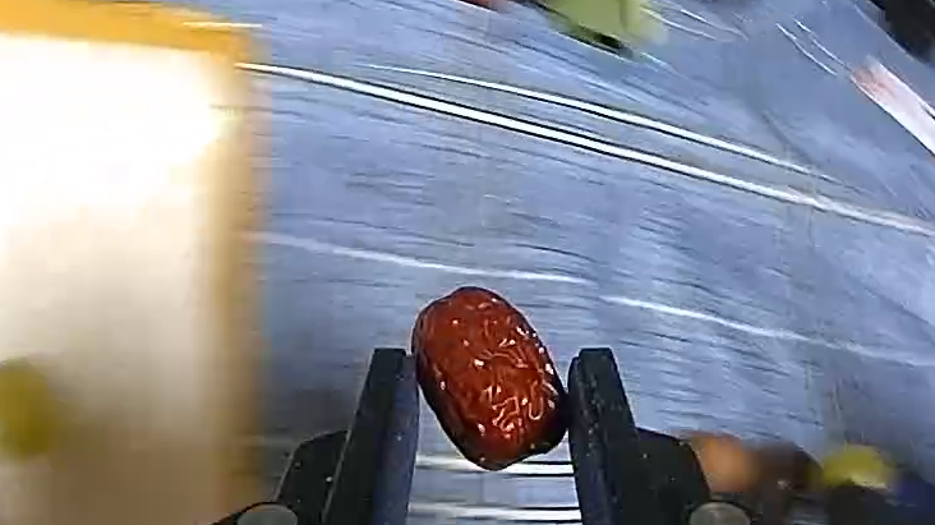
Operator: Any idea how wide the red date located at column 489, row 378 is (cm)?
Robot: 2.0 cm
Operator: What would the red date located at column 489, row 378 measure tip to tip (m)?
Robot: 0.029 m
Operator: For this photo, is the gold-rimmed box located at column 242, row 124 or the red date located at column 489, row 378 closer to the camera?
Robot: the red date
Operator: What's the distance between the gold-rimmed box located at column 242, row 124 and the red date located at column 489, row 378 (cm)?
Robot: 13.7 cm
